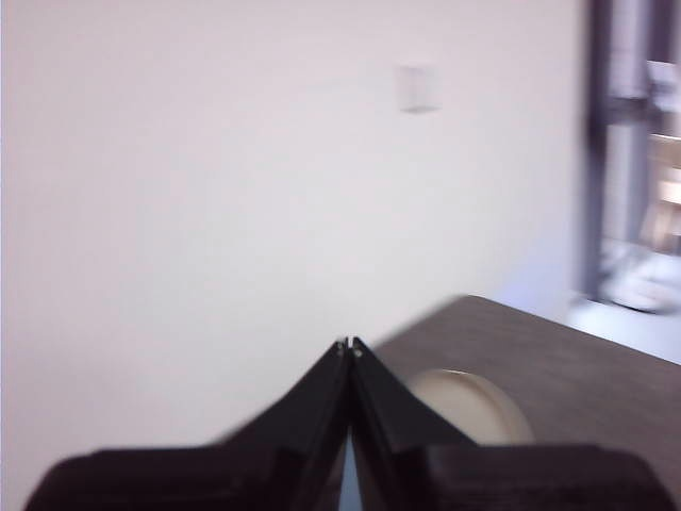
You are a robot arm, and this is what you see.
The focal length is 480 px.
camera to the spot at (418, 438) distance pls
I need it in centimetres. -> 8.1 cm
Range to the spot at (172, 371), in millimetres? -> 738 mm
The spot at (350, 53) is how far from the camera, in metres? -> 0.826 m
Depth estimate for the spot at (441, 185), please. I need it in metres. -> 1.087 m
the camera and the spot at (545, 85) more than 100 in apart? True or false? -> false
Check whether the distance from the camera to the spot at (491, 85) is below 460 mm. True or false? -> false
